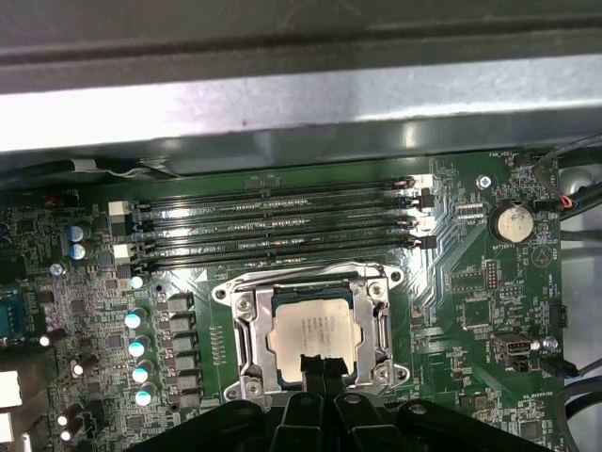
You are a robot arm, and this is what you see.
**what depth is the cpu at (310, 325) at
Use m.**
About 0.196m

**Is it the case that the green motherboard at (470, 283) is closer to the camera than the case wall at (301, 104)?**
No

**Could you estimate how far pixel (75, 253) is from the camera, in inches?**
About 7.3in

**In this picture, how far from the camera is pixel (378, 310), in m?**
About 0.200m

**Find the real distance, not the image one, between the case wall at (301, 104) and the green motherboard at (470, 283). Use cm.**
About 19.3cm

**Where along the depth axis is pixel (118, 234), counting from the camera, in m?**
About 0.178m

